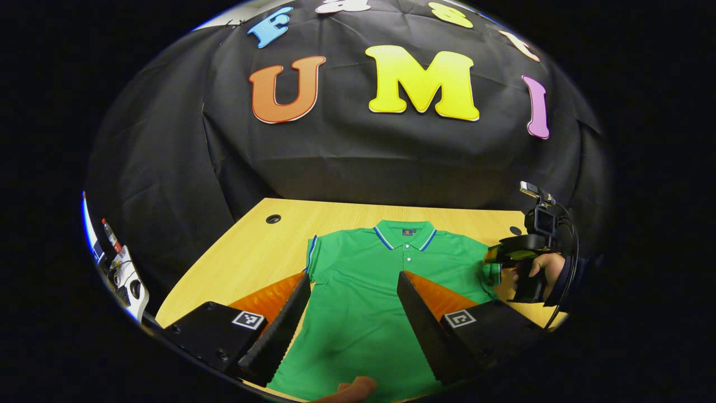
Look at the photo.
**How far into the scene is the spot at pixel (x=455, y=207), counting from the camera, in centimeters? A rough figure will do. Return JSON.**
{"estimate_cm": 59}

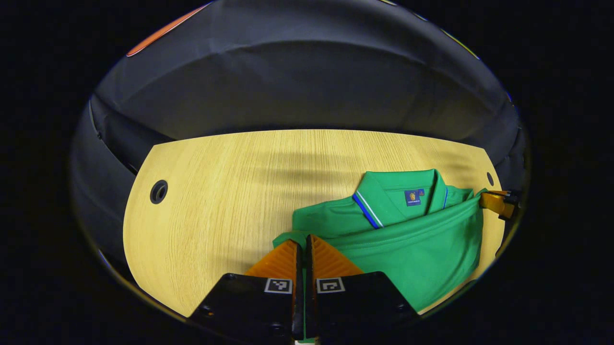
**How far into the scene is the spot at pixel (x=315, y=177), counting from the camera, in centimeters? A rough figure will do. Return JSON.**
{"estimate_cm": 24}

